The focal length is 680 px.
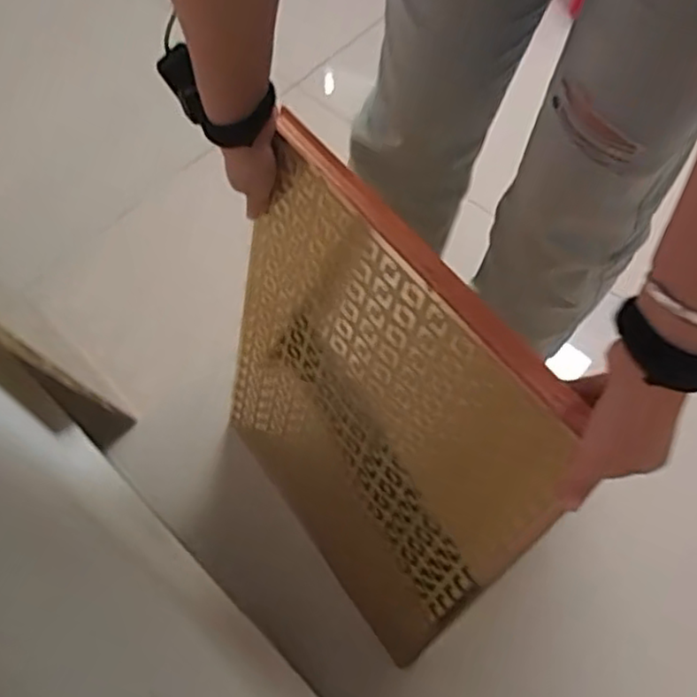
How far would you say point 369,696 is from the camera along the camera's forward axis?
885 mm

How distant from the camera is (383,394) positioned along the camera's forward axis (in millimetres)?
619

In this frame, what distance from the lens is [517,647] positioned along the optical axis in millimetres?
1026

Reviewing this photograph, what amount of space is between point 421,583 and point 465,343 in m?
0.31

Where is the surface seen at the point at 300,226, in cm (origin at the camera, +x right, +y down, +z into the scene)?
(-4.4, -11.1, 62.5)

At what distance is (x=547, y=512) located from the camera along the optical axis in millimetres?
508

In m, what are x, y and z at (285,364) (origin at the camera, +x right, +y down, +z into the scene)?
(-0.070, 0.018, 0.759)

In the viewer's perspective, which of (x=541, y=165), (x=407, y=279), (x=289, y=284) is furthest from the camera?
(x=289, y=284)

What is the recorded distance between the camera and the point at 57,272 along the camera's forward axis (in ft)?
4.09

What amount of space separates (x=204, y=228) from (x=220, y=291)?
0.374 ft

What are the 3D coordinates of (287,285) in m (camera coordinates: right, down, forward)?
(-0.062, -0.064, 0.688)

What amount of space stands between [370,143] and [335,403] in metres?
0.27

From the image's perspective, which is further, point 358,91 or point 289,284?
point 358,91

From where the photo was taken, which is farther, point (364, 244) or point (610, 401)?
point (364, 244)

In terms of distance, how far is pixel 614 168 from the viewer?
1.740 ft

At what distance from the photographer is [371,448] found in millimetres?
677

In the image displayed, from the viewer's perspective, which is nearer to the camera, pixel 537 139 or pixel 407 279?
pixel 407 279

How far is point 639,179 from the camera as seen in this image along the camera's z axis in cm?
53.3

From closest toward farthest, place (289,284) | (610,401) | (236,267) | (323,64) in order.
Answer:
(610,401) → (289,284) → (236,267) → (323,64)

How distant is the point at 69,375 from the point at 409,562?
525 millimetres

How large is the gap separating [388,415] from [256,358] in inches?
9.73

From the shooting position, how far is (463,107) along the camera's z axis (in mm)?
610

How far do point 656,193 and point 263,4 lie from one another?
362mm
